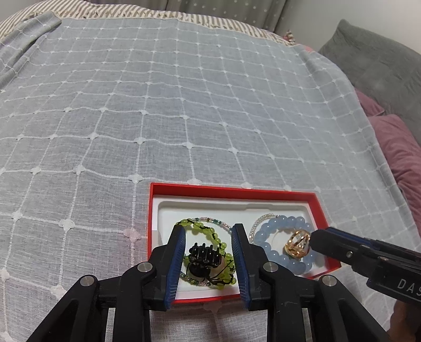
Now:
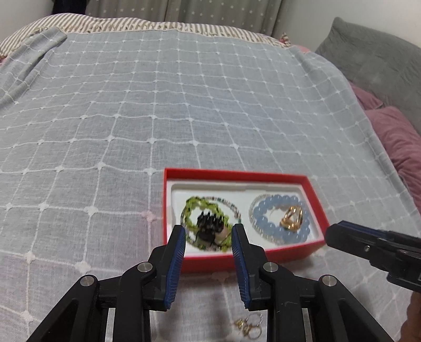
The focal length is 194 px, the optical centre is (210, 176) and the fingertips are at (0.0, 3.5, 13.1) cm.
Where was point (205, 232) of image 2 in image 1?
[198, 266]
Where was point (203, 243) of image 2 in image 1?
[195, 278]
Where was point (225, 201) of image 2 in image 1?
[223, 223]
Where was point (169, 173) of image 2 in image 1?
[156, 189]
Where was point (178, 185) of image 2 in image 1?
[167, 202]
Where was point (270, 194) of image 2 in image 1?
[273, 215]
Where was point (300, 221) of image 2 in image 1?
[306, 248]
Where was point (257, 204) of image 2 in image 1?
[259, 227]
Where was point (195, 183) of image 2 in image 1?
[187, 201]
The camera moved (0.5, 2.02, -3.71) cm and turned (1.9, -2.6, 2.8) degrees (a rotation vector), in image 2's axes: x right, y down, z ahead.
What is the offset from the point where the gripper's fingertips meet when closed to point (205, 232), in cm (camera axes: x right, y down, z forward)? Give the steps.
In image 1: (198, 266)
Lens distortion: too large to triangulate
Depth: about 16.2 cm
Right of the camera: about -0.4 cm
Down from the camera: about 4.9 cm
Offset = (right, down, depth) - fingertips = (-0.4, 4.9, 16.2) - (0.0, 3.5, 13.1) = (-0.4, 1.4, 3.1) cm
Between the fingers? no
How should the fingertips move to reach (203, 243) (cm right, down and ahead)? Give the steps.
In image 1: (195, 278)
Lens distortion: too large to triangulate
Depth: about 16.3 cm
Right of the camera: about -0.6 cm
Down from the camera: about 5.9 cm
Offset = (right, down, depth) - fingertips = (-0.6, 5.9, 16.3) - (0.0, 3.5, 13.1) = (-0.6, 2.4, 3.2) cm
Between the fingers? no
